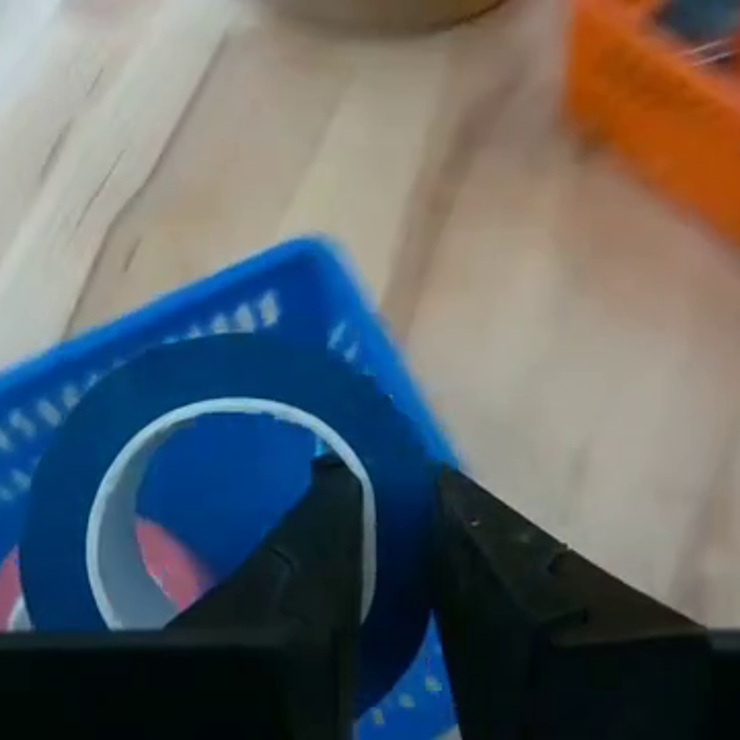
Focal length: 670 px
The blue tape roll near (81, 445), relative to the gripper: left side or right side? left
